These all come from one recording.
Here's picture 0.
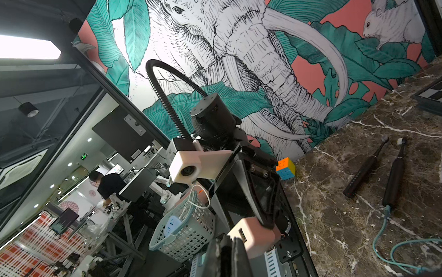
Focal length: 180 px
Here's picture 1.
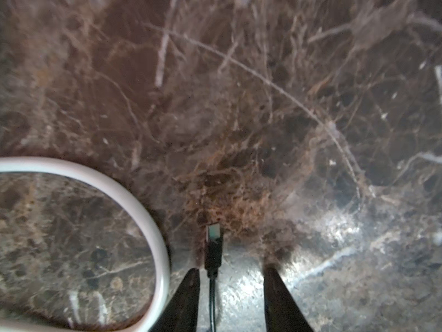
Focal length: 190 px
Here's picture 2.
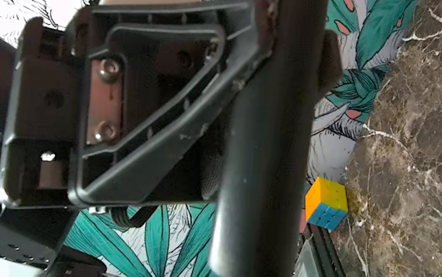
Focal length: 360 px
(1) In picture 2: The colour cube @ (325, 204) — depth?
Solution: 0.614 m
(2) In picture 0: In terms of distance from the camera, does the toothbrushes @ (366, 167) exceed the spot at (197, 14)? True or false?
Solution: false
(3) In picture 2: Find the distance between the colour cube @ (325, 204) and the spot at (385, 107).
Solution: 0.184 m
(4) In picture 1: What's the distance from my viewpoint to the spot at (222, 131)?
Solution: 0.090 m
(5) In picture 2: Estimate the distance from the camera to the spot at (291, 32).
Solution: 0.092 m
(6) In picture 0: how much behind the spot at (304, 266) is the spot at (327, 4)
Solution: 0.172 m
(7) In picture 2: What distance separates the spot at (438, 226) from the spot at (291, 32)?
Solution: 0.402 m
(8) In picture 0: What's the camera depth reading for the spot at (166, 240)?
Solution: 0.762 m
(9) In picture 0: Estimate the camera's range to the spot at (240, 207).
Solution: 0.258 m
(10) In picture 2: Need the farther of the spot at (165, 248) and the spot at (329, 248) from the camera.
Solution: the spot at (165, 248)
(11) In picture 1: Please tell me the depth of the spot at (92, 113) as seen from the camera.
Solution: 0.096 m
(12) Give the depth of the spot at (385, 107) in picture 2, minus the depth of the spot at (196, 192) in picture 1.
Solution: 0.488 m
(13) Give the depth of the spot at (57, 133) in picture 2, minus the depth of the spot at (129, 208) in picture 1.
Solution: 0.042 m
